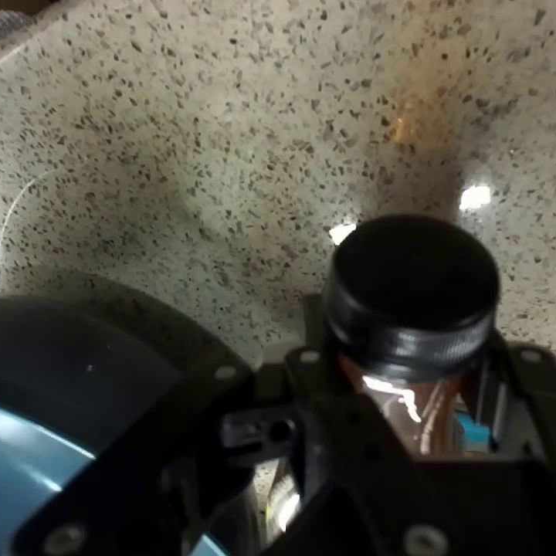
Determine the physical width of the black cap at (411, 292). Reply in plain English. That'd be about 0.039 m.
